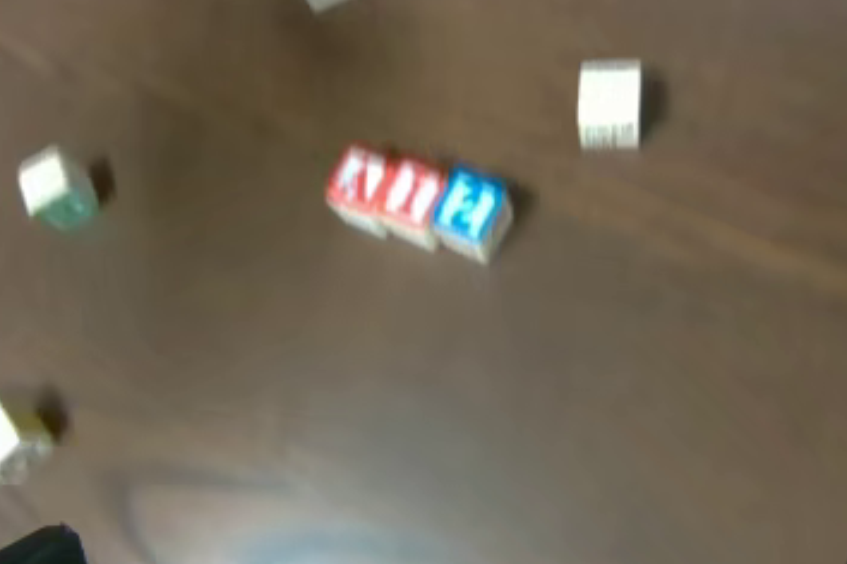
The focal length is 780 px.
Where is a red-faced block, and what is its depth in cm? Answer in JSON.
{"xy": [358, 181], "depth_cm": 40.8}
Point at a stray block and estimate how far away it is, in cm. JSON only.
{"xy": [8, 438], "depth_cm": 41.3}
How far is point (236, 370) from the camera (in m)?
0.426
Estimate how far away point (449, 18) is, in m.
0.462
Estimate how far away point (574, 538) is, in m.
0.360
